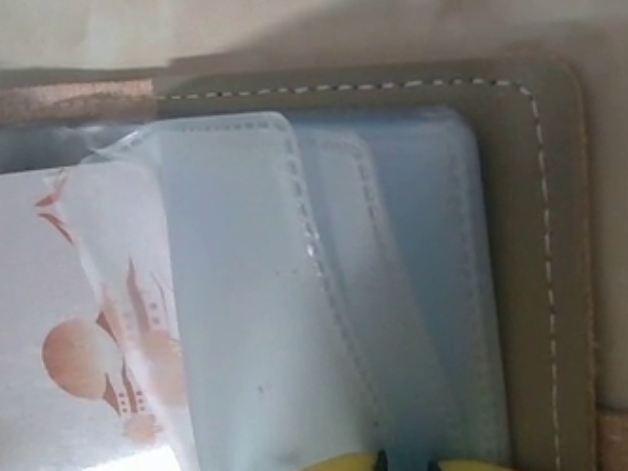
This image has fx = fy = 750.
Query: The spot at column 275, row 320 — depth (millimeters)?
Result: 96
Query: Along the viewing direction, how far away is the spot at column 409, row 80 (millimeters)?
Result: 83
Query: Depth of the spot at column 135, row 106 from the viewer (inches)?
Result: 4.3
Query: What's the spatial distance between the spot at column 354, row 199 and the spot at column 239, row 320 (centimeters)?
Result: 2.6
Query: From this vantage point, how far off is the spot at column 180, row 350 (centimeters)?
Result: 10.9
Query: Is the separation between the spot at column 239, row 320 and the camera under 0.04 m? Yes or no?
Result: No
